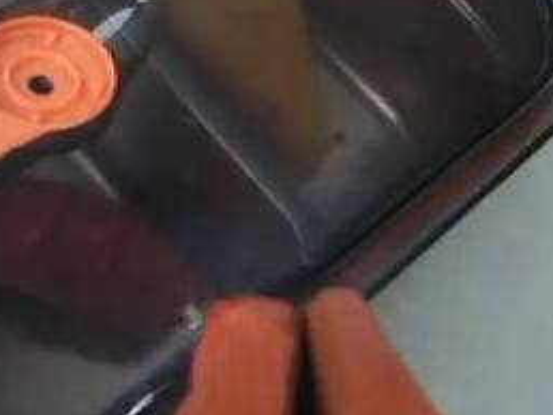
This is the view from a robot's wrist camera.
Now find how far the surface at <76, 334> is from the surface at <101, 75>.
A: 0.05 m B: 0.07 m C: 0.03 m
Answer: B
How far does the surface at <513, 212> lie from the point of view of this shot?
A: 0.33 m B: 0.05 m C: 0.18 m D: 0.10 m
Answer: A
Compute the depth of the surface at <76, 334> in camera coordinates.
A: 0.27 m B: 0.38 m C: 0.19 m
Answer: A
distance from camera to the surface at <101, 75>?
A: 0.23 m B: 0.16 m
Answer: A
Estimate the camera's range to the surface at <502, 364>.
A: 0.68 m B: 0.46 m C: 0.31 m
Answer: C
